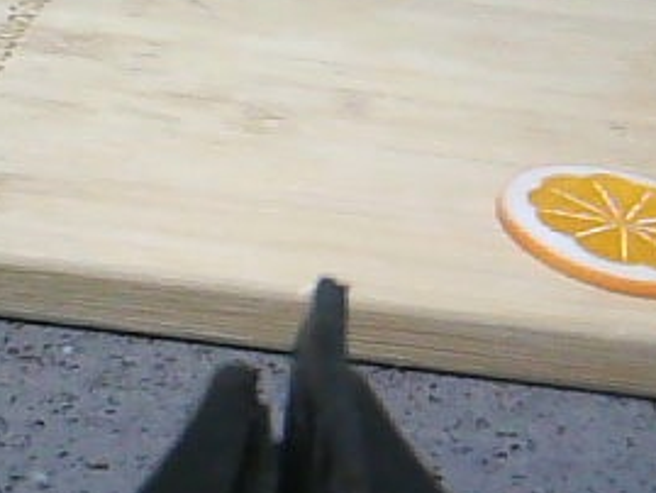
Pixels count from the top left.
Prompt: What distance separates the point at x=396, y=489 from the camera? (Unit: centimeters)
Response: 9.5 cm

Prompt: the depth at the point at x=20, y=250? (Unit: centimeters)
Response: 25.0 cm

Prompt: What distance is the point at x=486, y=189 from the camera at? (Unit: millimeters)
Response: 300 mm

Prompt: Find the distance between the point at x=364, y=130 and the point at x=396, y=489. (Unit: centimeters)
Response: 23.2 cm

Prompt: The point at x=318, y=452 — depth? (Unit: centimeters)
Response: 10.5 cm

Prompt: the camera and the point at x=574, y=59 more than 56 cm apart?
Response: no

